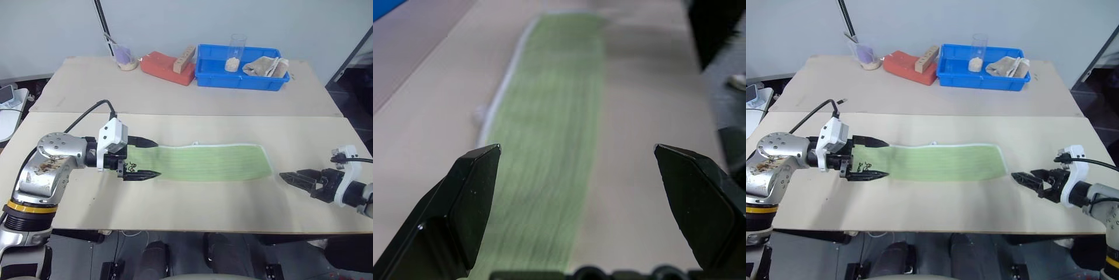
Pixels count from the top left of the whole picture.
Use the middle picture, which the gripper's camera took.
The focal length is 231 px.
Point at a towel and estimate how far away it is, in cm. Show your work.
Pixel: (547, 116)
Edge pixels: (479, 140), (594, 154)
Apparent span = sqrt((594 - 479)^2 + (154 - 140)^2) = 116 px
Actual span ≈ 11.1 cm
Distance = focal length * actual span / apparent span = 231 * 11.1 / 116 = 22.1 cm
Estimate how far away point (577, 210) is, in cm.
18.1
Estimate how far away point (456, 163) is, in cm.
7.5
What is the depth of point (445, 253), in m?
0.06
